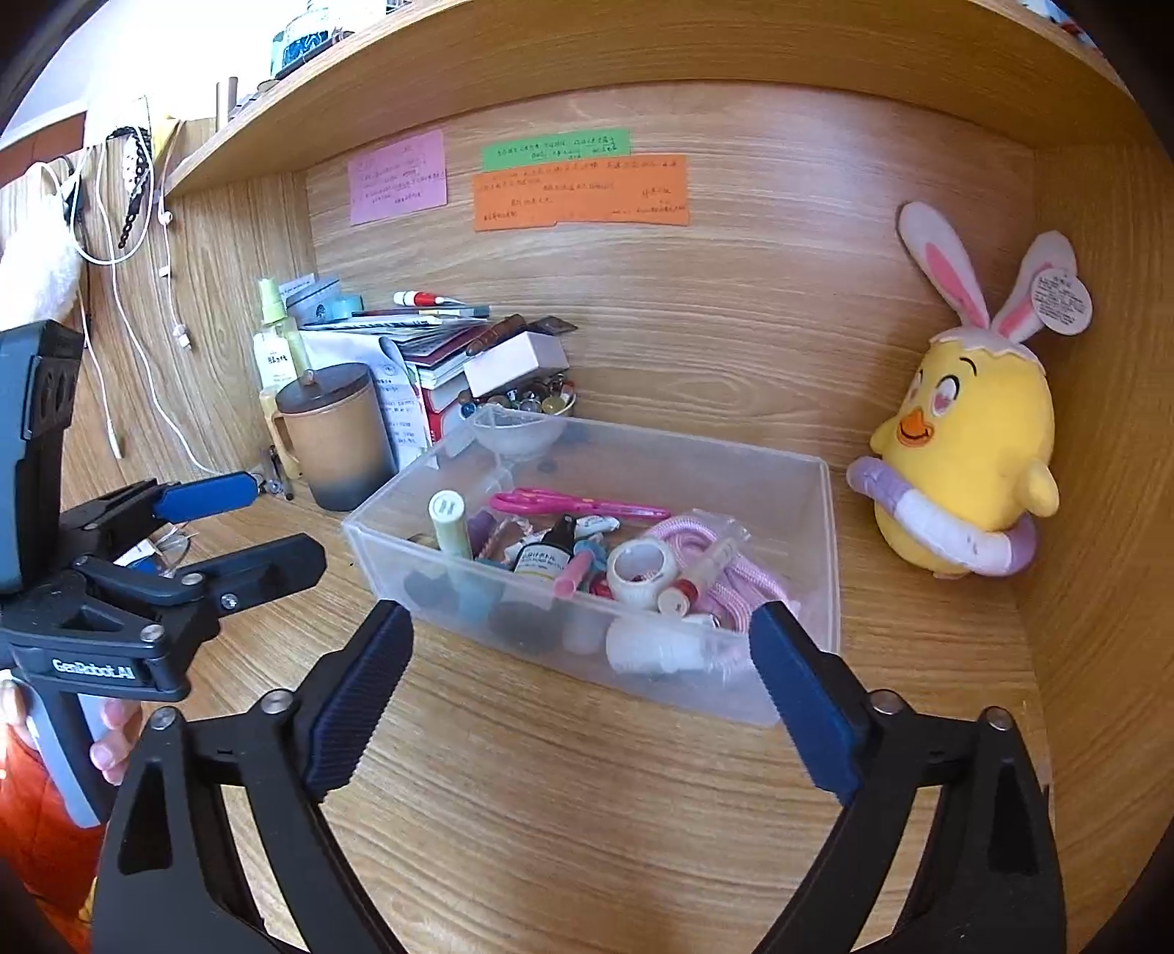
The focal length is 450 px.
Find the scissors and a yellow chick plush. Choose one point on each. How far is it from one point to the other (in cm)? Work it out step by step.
Scissors: pixel (527, 501), depth ≈ 33.7 cm
Yellow chick plush: pixel (960, 475), depth ≈ 20.4 cm
Difference in the image plane ≈ 27.2 cm
Depth difference = 33.7 − 20.4 = 13.3 cm
Distance = √(difference in the image plane² + depth difference²) = √(27.2² + 13.3²) = 30.3 cm
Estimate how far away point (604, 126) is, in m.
0.298
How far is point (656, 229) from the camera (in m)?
0.341
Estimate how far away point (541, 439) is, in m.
0.351
